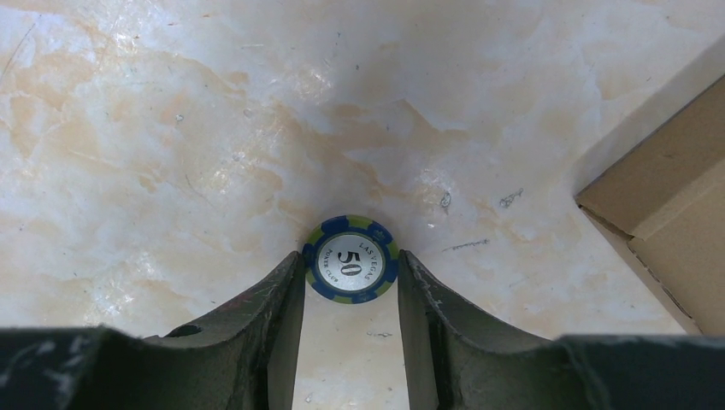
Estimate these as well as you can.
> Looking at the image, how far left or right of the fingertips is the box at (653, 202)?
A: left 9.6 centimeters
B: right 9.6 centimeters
B: right 9.6 centimeters
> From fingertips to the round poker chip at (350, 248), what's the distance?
0.6 centimeters
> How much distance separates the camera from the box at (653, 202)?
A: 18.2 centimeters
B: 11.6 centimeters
B: 11.6 centimeters
